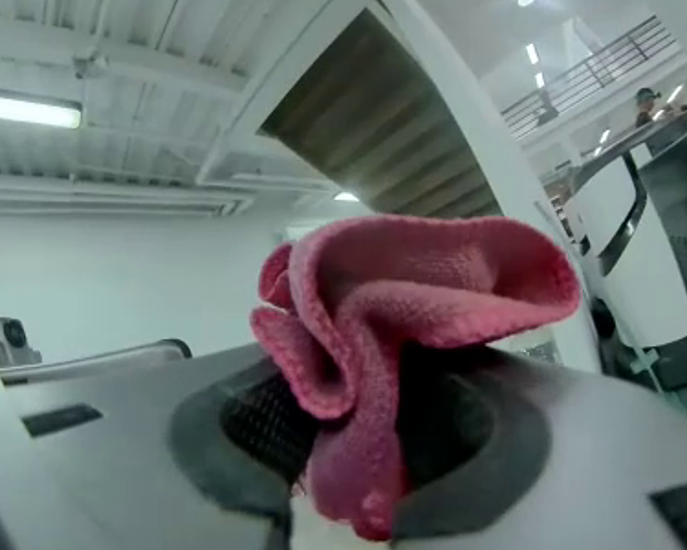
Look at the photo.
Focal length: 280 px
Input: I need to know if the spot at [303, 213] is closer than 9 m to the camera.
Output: yep
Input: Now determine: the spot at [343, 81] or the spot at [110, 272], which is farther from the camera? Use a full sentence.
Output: For the spot at [343, 81] versus the spot at [110, 272], the deeper object is the spot at [110, 272].
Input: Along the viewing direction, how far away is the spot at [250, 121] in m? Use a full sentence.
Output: The spot at [250, 121] lies at roughly 1.85 m from the camera.
